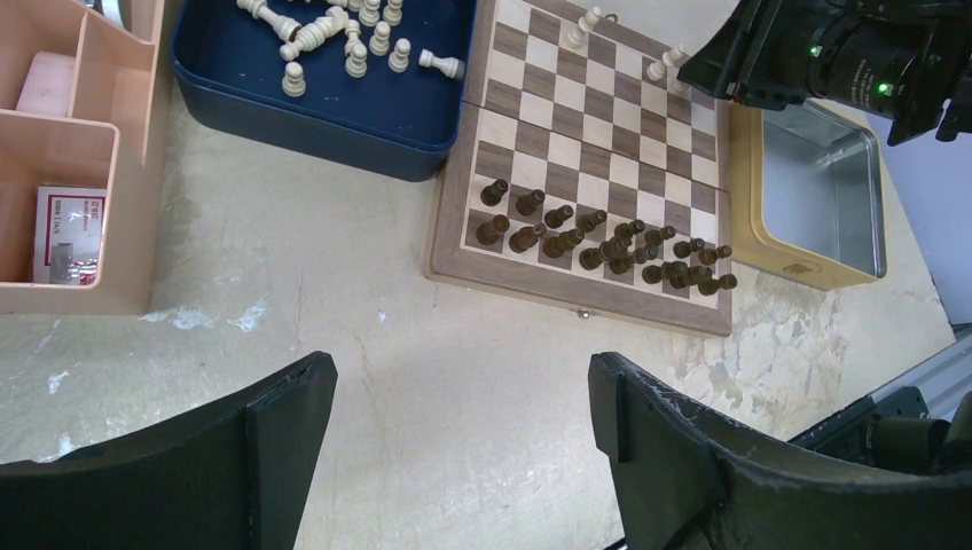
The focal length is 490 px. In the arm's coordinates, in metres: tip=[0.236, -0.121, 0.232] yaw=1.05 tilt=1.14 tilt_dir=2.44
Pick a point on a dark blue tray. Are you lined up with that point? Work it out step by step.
Dark blue tray: at (311, 115)
Spot straight below the gripper: (366, 393)
Error right in the image ≈ -0.055 m
Error up in the image ≈ 0.172 m
Image right, in the arm's axes = (cos(yaw), sin(yaw)) = (cos(1.05), sin(1.05)) = (0.498, 0.867)
Image up, in the arm's axes = (-sin(yaw), cos(yaw)) = (-0.867, 0.498)
Move = error right · image right + error up · image up = -0.055 · (0.498, 0.867) + 0.172 · (-0.867, 0.498) = (-0.177, 0.038) m
New position = tip + move = (0.236, -0.121) + (-0.177, 0.038) = (0.059, -0.083) m
Distance to move = √((-0.177)² + 0.038²) = 0.181 m
Lined up (within 0.02 m)? 0.181 ≥ 0.02, so no
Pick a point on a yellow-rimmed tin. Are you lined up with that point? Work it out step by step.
Yellow-rimmed tin: at (743, 172)
Spot straight below the gripper: (366, 393)
Error right in the image ≈ 0.341 m
Error up in the image ≈ 0.214 m
Image right, in the arm's axes = (cos(yaw), sin(yaw)) = (cos(1.05), sin(1.05)) = (0.498, 0.867)
Image up, in the arm's axes = (-sin(yaw), cos(yaw)) = (-0.867, 0.498)
Move = error right · image right + error up · image up = 0.341 · (0.498, 0.867) + 0.214 · (-0.867, 0.498) = (-0.016, 0.402) m
New position = tip + move = (0.236, -0.121) + (-0.016, 0.402) = (0.220, 0.281) m
Distance to move = √((-0.016)² + 0.402²) = 0.402 m
Lined up (within 0.02 m)? 0.402 ≥ 0.02, so no
